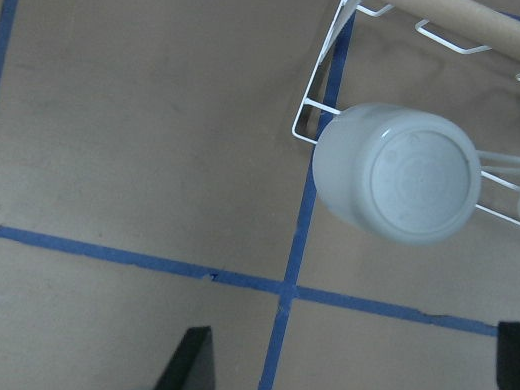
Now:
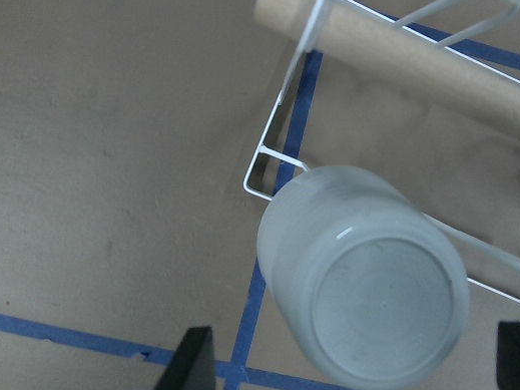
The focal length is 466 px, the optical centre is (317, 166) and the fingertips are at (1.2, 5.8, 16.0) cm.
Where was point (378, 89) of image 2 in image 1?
[401, 49]
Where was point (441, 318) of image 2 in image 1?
[462, 188]
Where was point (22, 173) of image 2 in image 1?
[109, 127]
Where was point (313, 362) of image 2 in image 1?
[372, 223]
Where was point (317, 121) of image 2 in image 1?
[350, 78]
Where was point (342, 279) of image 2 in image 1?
[391, 161]
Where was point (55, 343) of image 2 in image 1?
[140, 267]
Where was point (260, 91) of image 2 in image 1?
[302, 54]
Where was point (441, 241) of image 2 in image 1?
[460, 134]
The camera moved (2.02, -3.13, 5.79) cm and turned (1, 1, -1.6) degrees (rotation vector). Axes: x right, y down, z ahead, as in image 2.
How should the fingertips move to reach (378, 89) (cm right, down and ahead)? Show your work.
In image 1: (401, 49)
Lens distortion: small
Without the rotation = (401, 49) rotated by (-1, -1, 1.6) degrees = (395, 60)
Disparity in y = 60 − 89 = -29 px
Pixels from centre = 60 − 166 = -106 px
Depth = (focal length × move down − pixels from centre × move ahead) ÷ disparity = (466 × (-3.13) − (-106) × 5.79) ÷ (-29) = (-1458.58 − (-613.74)) ÷ (-29) = -844.84 ÷ (-29) = 29.1 cm
Right of the camera = (x − centre x) × depth ÷ focal length = (378 − 317) × 29.1 ÷ 466 = 3.8 cm
Down from the camera = (y − centre y) × depth ÷ focal length = (89 − 166) × 29.1 ÷ 466 = -4.8 cm
From the fingertips = (right, down, depth) − fingertips = (3.8, -4.8, 29.1) − (1.2, 5.8, 16.0) = (2.6, -10.6, 13.1) cm
Would the fingertips close on that exact spot? no
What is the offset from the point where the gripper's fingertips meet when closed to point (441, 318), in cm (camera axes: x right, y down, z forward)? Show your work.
In image 1: (462, 188)
Lens distortion: small
Without the rotation = (462, 188) rotated by (-1, -1, 1.6) degrees = (452, 200)
Disparity in y = 200 − 318 = -118 px
Pixels from centre = 200 − 166 = 34 px
Depth = (focal length × move down − pixels from centre × move ahead) ÷ disparity = (466 × (-3.13) − 34 × 5.79) ÷ (-118) = (-1458.58 − 196.86) ÷ (-118) = -1655.44 ÷ (-118) = 14.0 cm
Right of the camera = (x − centre x) × depth ÷ focal length = (441 − 317) × 14.0 ÷ 466 = 3.7 cm
Down from the camera = (y − centre y) × depth ÷ focal length = (318 − 166) × 14.0 ÷ 466 = 4.6 cm
From the fingertips = (right, down, depth) − fingertips = (3.7, 4.6, 14.0) − (1.2, 5.8, 16.0) = (2.5, -1.2, -2.0) cm
Would the fingertips close on that exact spot? maybe
